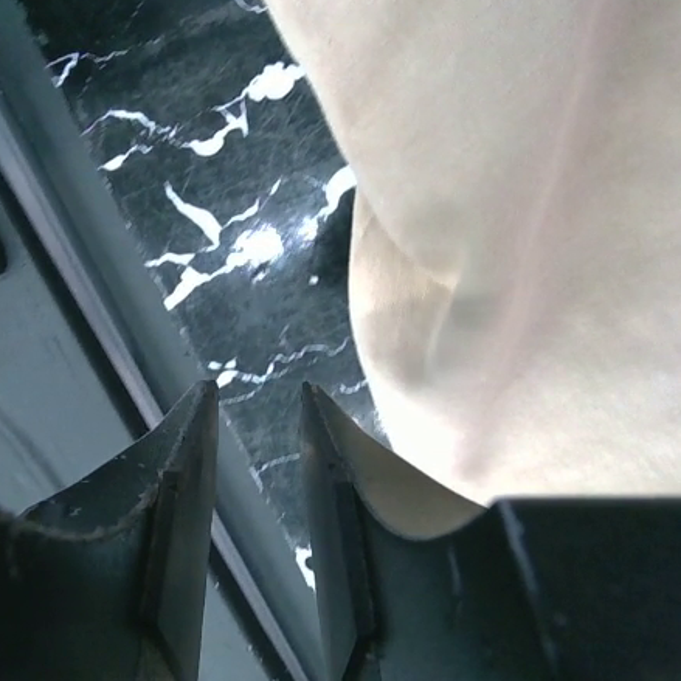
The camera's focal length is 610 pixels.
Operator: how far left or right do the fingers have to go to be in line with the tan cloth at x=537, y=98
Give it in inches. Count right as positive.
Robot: 2.6
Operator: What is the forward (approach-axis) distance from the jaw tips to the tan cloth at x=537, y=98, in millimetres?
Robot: 47
